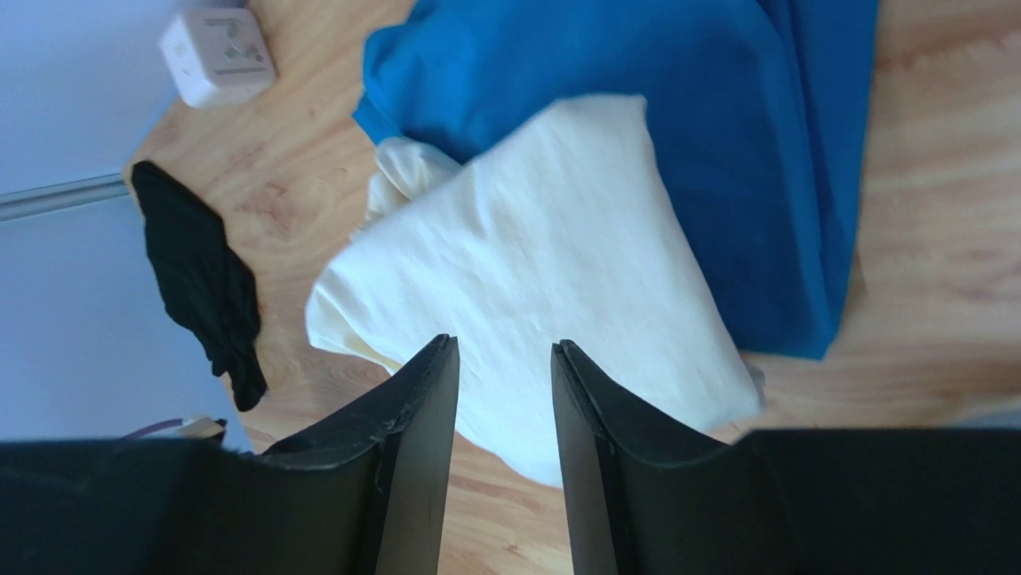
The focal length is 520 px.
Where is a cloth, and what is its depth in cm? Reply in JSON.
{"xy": [203, 276], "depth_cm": 64.6}
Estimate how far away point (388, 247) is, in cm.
25.9
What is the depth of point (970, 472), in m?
0.033
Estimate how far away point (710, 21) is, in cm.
18.8
